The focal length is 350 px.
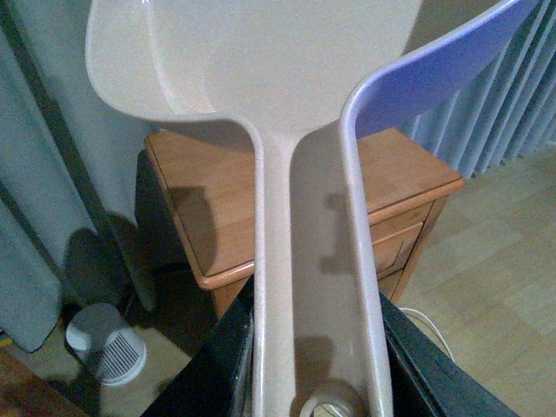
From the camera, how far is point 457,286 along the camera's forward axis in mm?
1056

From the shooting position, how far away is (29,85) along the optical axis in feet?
1.91

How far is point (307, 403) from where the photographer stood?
0.08m

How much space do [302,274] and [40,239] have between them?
2.608 feet

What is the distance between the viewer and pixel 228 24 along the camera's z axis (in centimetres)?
20.7

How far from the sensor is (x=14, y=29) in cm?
52.1

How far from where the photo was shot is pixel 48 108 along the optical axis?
58.7 centimetres

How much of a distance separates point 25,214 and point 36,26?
355 mm

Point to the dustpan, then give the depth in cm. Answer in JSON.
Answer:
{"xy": [261, 61], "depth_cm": 19.2}

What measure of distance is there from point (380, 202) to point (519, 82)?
3.124ft

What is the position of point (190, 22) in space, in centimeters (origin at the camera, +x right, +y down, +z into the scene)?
(-5.4, -11.8, 21.2)

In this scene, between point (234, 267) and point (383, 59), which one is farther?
point (234, 267)

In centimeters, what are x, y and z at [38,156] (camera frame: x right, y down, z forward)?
(-44.4, -10.4, 63.7)

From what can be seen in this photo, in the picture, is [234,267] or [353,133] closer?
[353,133]

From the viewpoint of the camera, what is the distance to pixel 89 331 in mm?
782

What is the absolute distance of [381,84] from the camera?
0.285 ft

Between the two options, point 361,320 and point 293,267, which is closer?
point 361,320

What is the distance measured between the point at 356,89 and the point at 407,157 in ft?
2.06
